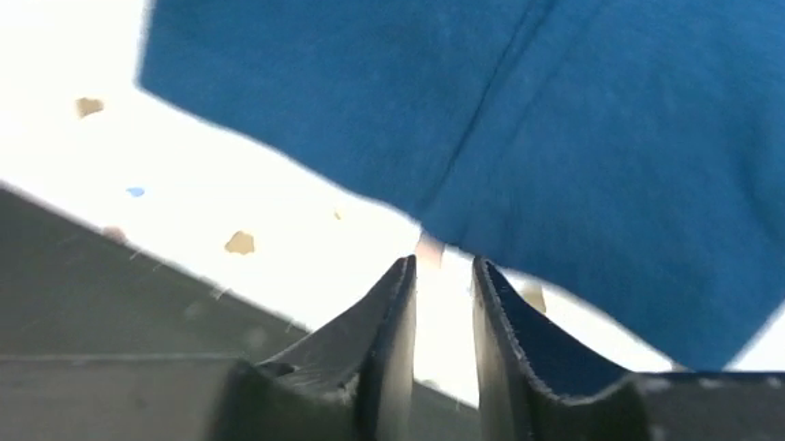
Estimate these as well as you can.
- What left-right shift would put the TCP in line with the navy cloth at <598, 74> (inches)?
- Best guess: 1.7 in to the right.
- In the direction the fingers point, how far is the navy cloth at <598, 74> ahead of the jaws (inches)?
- Around 1.6 in to go.
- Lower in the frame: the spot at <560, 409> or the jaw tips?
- In the frame, the spot at <560, 409> appears lower than the jaw tips.
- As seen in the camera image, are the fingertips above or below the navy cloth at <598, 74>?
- The fingertips appear below the navy cloth at <598, 74> in the camera image.
